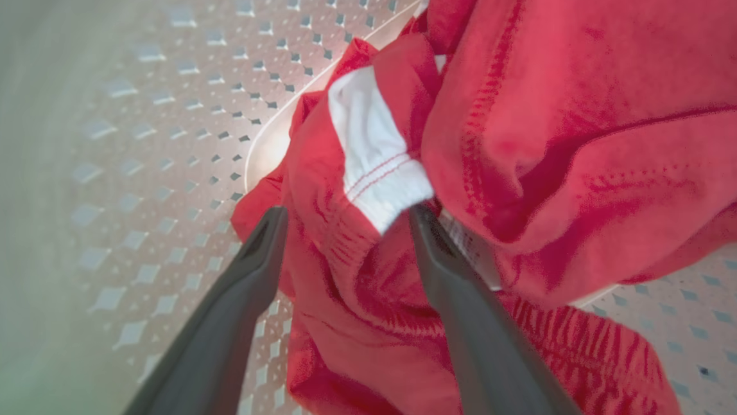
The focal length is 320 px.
Operator: Quick check: how far is the surface at (237, 117) from the surface at (153, 325) in cm?
Robot: 10.9cm
Operator: Distance, the surface at (9, 171) to the surface at (225, 154) in cm?
Robot: 10.0cm
Operator: Estimate how far from the lens the surface at (52, 408) is. (Unit: cm)
Robot: 9.2cm
Operator: How far is the surface at (9, 171) from where the picture was taken in cm?
Robot: 8.0cm
Operator: Say the depth of the surface at (225, 154). (Unit: cm)
Robot: 17.6cm
Operator: Tell me how far into the scene the surface at (153, 325) sits, measured from the camera. (Unit: cm)
Robot: 13.1cm
Operator: Camera distance of the surface at (186, 286) in cm?
Robot: 15.8cm
